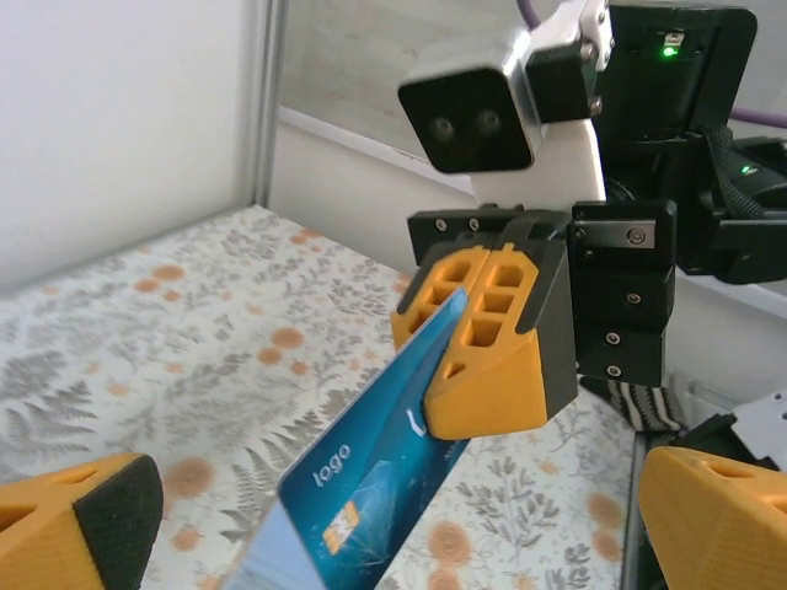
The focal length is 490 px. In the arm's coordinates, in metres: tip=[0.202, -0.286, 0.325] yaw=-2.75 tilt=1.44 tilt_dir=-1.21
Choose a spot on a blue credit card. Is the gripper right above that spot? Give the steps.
Blue credit card: pixel (353, 497)
Going straight down, the gripper lands at: (363, 585)
Offset right in the image ≈ -0.005 m
Offset up in the image ≈ 0.013 m
Image right, in the arm's axes = (cos(yaw), sin(yaw)) = (cos(-2.75), sin(-2.75)) = (-0.924, -0.382)
Image up, in the arm's axes = (-sin(yaw), cos(yaw)) = (0.382, -0.924)
Move = offset right × image right + offset up × image up = -0.005 × (-0.924, -0.382) + 0.013 × (0.382, -0.924) = (0.010, -0.010) m
New position = tip + move = (0.202, -0.286) + (0.010, -0.010) = (0.212, -0.296) m
Distance to move = √(0.010² + (-0.010)²) = 0.014 m
Lined up (within 0.02 m)? 0.014 < 0.02, so yes
